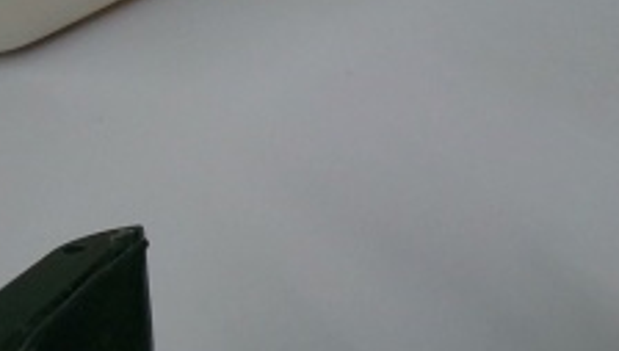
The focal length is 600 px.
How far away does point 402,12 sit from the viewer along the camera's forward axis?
280 mm

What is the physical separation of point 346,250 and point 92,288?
12.7cm

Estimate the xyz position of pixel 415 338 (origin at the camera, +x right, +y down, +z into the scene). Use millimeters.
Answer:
(30, 45, 163)

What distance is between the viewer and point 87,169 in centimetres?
23.7

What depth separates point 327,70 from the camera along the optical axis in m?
0.256

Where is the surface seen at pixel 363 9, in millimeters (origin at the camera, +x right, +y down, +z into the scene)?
(26, -78, 287)

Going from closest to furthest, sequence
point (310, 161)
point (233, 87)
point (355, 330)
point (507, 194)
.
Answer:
point (355, 330), point (507, 194), point (310, 161), point (233, 87)

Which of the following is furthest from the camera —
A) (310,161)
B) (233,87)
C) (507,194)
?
(233,87)

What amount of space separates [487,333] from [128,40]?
221mm

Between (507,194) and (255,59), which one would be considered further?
(255,59)

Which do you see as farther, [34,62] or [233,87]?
[34,62]

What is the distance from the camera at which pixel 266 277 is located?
18.7 centimetres

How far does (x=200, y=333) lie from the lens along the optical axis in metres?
0.177

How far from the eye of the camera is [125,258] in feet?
0.242

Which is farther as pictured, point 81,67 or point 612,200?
point 81,67

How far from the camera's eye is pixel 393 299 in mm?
172

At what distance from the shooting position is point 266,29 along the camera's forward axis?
287 millimetres

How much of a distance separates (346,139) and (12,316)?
0.172 m

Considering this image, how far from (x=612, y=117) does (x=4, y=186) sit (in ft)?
0.744

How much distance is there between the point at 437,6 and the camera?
27.8cm

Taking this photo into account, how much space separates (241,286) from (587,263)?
0.104 metres

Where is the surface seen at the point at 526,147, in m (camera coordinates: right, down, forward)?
(0.076, -0.010, 0.205)

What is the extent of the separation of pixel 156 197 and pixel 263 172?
3.9 cm
